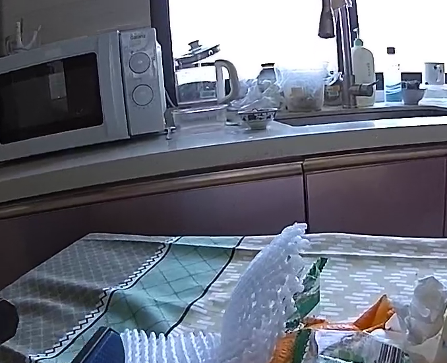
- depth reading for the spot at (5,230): 714 millimeters
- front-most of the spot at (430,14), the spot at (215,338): The spot at (215,338)
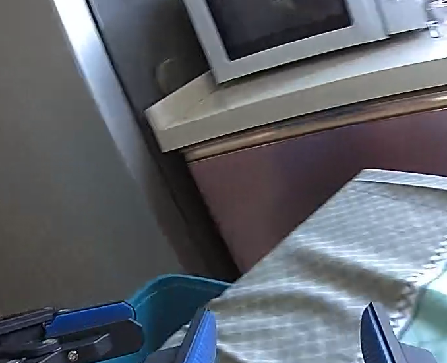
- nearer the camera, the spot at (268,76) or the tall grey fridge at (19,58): The tall grey fridge at (19,58)
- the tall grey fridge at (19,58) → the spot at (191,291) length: 518 millimeters
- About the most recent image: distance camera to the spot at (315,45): 744 millimeters
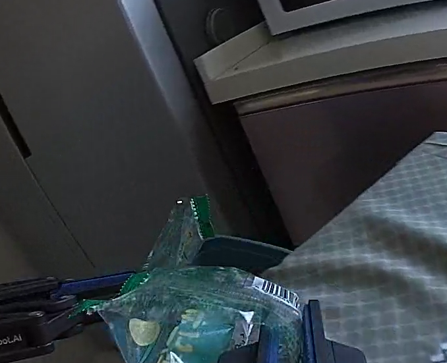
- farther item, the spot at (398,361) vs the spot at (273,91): The spot at (273,91)
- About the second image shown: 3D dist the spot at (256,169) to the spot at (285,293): 390 millimeters
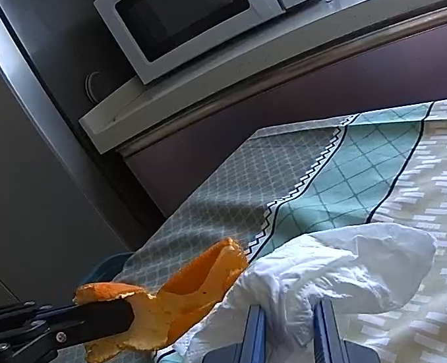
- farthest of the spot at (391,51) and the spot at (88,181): The spot at (88,181)
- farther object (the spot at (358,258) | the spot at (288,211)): The spot at (288,211)
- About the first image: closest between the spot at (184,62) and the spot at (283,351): The spot at (283,351)
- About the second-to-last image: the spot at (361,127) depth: 588 millimeters
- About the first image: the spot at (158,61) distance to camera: 896 millimeters
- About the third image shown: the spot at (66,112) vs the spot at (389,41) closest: The spot at (389,41)
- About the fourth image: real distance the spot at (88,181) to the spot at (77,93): 201 millimeters
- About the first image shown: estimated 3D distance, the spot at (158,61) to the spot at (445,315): 825 millimeters
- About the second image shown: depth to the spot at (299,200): 693 millimeters
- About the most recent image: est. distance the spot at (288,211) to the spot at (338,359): 235 millimeters
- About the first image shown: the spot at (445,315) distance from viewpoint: 207 millimeters
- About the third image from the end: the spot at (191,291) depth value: 517 millimeters
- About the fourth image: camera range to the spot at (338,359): 85 millimeters
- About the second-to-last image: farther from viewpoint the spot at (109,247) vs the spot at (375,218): The spot at (109,247)
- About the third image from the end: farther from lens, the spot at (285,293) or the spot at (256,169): The spot at (256,169)
